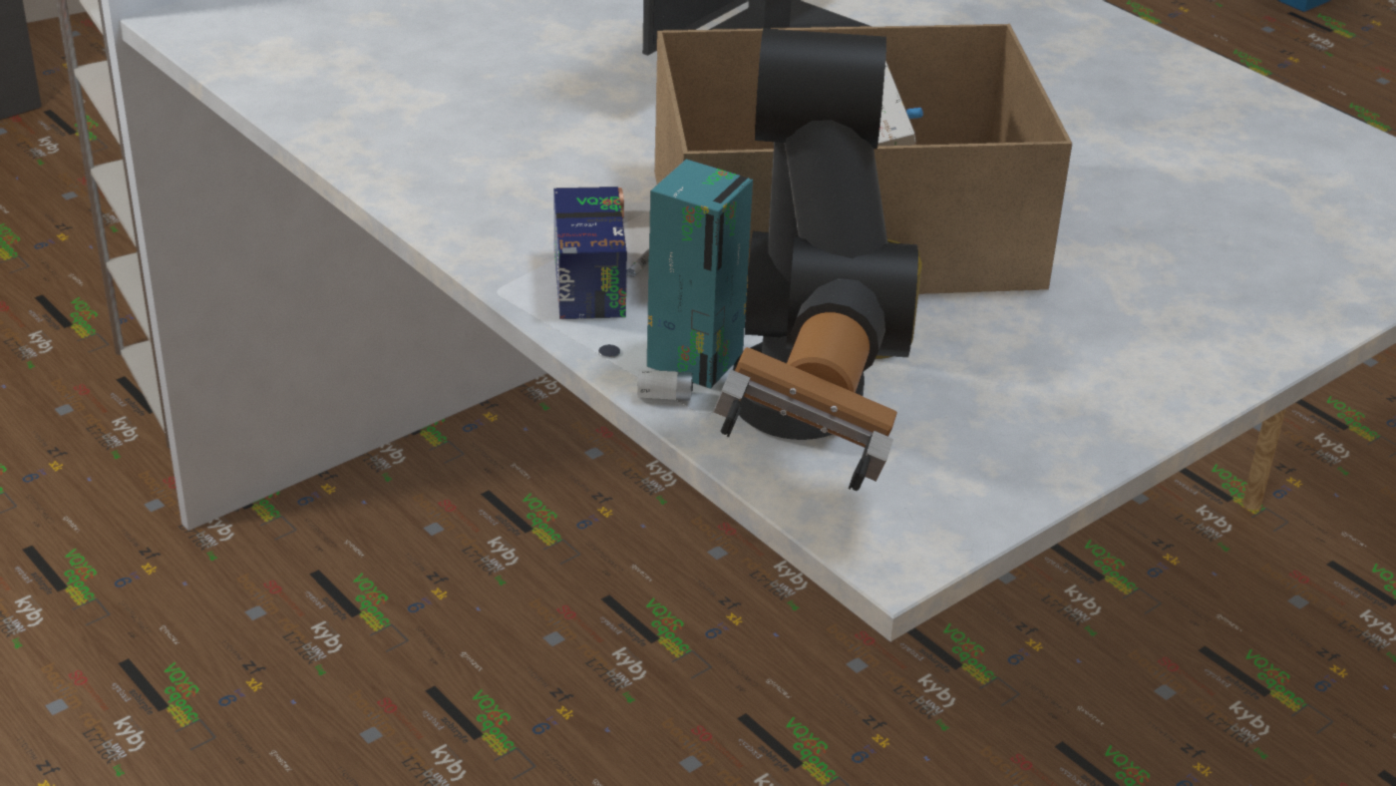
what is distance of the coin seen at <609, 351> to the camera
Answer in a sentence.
I'd estimate 1.95 metres.
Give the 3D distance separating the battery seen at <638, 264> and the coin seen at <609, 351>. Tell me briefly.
Looks like 0.15 metres.
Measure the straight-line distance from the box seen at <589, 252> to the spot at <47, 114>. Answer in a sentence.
I'd say 2.35 metres.
